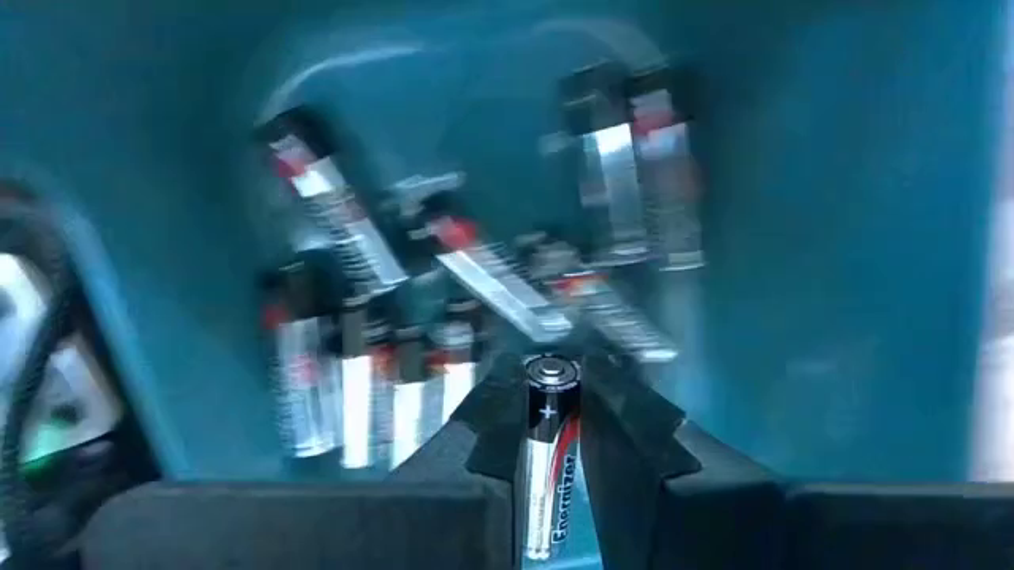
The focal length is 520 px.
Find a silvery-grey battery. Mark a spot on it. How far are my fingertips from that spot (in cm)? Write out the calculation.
Where the fingertips would meet: pixel (557, 378), depth ≈ 11.0 cm
Silvery-grey battery: pixel (596, 113), depth ≈ 12.9 cm
Forward = object depth - fingertip depth = 12.9 - 11.0 = 1.9 cm
Right of the fingertips ≈ 1.2 cm
Down from the fingertips ≈ -6.3 cm
Distance = √(forward² + right² + down²) = √(1.9² + 1.2² + (-6.3)²) = 6.7 cm
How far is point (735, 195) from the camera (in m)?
0.14
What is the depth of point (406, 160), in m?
0.14
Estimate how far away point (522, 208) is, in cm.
14.0
